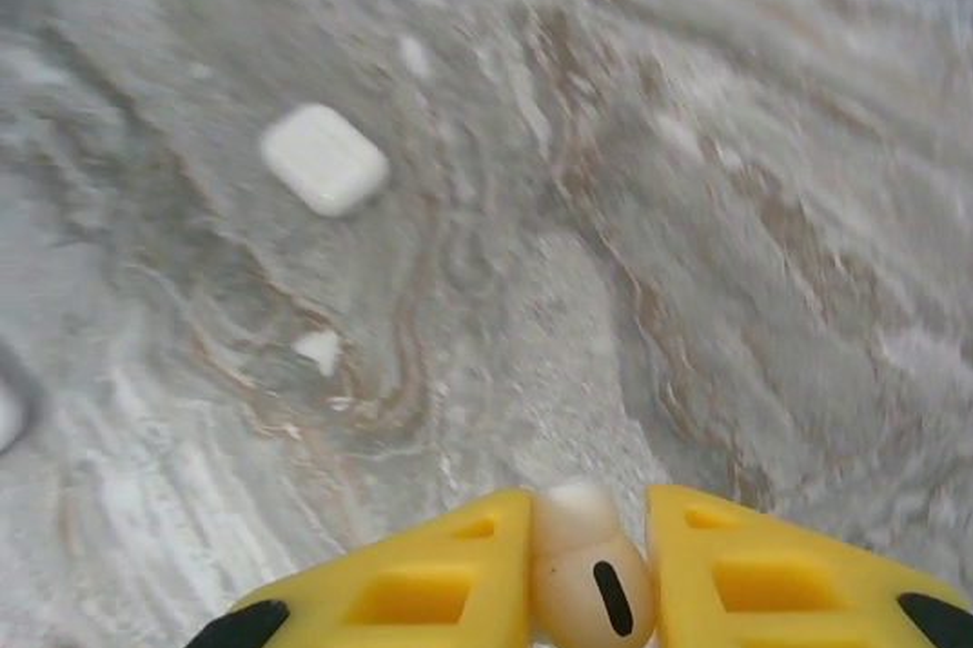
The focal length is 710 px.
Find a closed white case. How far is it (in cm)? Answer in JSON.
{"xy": [324, 157], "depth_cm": 34.1}
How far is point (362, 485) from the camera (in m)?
0.29
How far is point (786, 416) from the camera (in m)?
0.33
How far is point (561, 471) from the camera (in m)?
0.30
